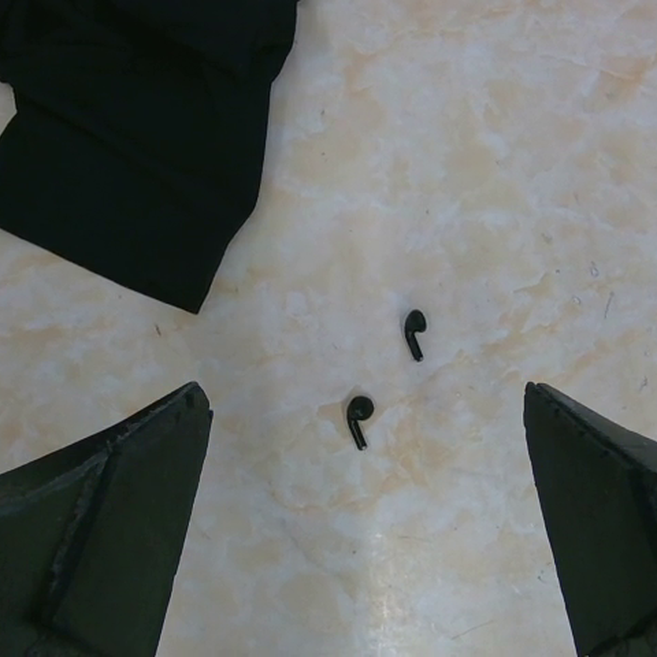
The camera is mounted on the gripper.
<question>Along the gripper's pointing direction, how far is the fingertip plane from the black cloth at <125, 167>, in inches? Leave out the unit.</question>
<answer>8.7</answer>
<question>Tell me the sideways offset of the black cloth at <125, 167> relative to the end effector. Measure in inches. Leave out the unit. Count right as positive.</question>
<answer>-6.3</answer>
